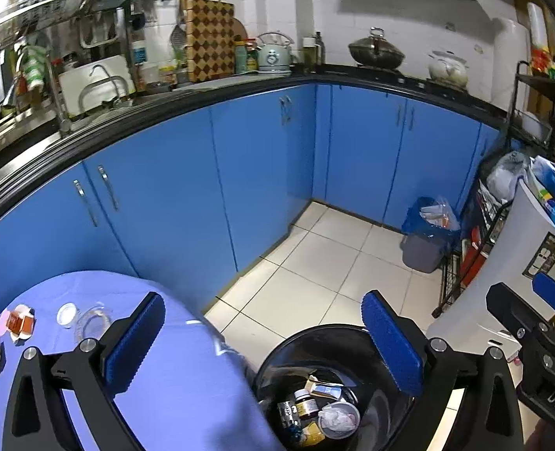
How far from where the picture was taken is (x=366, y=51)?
0.924m

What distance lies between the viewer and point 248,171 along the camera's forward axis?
2.703 feet

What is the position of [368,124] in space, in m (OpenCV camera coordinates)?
(0.433, -0.474, 1.015)

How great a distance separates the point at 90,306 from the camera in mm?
257

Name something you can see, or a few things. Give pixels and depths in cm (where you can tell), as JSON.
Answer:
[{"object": "crumpled white wad", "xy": [337, 418], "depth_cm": 34.2}, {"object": "black wire rack", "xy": [470, 232]}, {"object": "lilac cloth", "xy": [185, 389], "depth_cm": 19.1}, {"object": "black round bin", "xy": [283, 354], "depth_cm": 31.3}, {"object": "blue liner", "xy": [425, 232], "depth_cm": 90.2}, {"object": "orange-red packet", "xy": [20, 322]}]

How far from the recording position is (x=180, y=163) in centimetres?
57.3

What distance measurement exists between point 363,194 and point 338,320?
0.695 m

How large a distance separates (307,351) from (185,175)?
0.512 m

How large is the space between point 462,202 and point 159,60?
1.545 meters

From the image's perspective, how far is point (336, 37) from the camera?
3.976ft

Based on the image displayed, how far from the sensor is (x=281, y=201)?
3.599 feet

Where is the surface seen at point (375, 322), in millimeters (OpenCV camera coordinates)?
(43, 42, 93)

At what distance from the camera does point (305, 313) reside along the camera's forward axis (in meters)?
0.896

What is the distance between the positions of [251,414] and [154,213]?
0.517 m

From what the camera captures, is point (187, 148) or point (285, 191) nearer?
point (187, 148)

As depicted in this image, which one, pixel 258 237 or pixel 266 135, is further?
pixel 258 237

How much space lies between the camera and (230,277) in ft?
3.159

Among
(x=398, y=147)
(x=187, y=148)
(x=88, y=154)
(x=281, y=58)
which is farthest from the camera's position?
(x=281, y=58)
